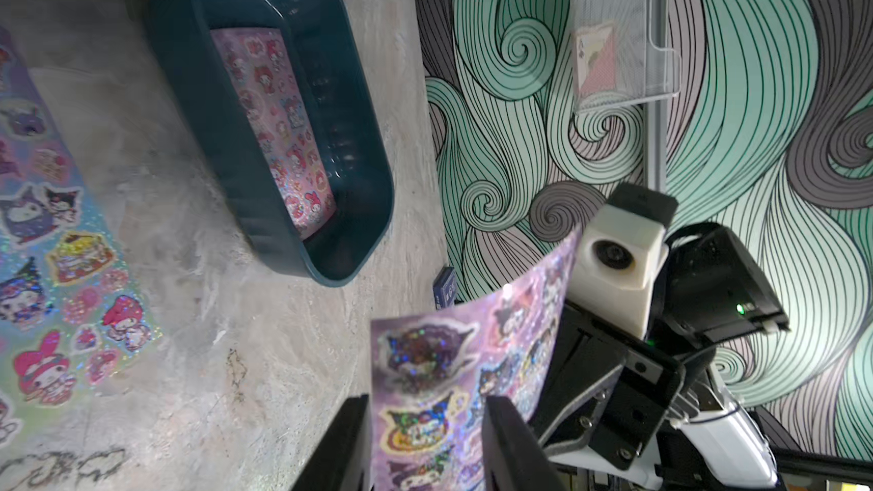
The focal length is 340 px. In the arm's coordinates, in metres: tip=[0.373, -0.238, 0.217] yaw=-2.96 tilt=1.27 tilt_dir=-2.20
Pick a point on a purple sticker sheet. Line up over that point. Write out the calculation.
Purple sticker sheet: at (49, 321)
Spot straight below the gripper: (53, 365)
Gap right in the image ≈ -0.005 m
Gap up in the image ≈ 0.020 m
Image right, in the arm's axes = (cos(yaw), sin(yaw)) = (cos(-2.96), sin(-2.96)) = (-0.984, -0.181)
Image up, in the arm's axes = (-sin(yaw), cos(yaw)) = (0.181, -0.984)
Move = gap right × image right + gap up × image up = -0.005 × (-0.984, -0.181) + 0.020 × (0.181, -0.984) = (0.009, -0.019) m
Target = tip + move = (0.373, -0.238) + (0.009, -0.019) = (0.382, -0.257) m
Length of the move = √(0.009² + (-0.019)²) = 0.021 m
Lined up to begin with (within 0.02 m)? 0.021 ≥ 0.02, so no
